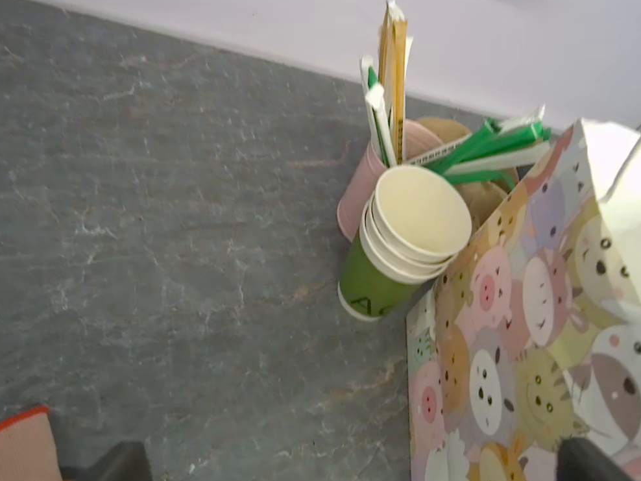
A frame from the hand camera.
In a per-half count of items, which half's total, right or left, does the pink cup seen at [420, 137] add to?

right

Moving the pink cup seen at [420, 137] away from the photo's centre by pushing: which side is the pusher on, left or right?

left

